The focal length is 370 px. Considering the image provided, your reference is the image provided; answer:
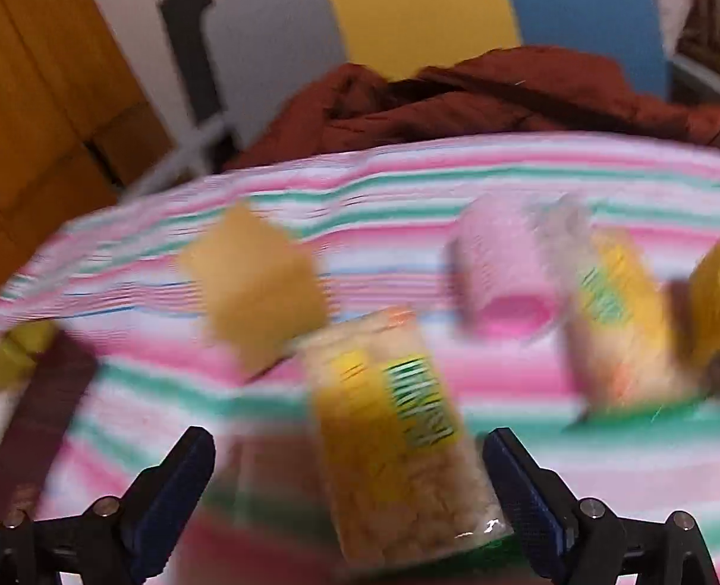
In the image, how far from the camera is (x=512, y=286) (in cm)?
12.0

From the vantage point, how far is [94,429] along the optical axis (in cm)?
17.2

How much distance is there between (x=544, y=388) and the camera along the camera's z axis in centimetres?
12.0

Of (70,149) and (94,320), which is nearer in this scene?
(94,320)

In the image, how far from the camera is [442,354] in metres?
0.14

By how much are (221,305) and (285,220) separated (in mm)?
130

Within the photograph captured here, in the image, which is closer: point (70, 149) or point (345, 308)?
point (345, 308)

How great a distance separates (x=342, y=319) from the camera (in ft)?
0.56

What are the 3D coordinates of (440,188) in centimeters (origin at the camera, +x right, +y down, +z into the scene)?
(5.3, -6.9, 23.0)

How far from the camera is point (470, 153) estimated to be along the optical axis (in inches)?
10.08

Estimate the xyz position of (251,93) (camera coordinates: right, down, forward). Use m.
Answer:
(-0.269, -0.518, 0.811)

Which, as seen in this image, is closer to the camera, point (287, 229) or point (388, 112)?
point (287, 229)

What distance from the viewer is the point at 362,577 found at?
0.09m

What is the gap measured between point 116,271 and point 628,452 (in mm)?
428

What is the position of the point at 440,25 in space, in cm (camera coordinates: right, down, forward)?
(17.1, -56.1, 60.2)

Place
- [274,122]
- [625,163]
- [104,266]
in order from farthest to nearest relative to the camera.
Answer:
1. [274,122]
2. [104,266]
3. [625,163]

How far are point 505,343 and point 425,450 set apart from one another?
0.06 m

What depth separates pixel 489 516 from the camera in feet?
0.29

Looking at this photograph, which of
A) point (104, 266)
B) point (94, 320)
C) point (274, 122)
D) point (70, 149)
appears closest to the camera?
point (94, 320)

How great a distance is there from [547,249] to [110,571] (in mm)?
159

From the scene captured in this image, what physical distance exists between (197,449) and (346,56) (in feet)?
2.75

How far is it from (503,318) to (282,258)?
88mm

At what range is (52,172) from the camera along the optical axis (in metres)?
0.76
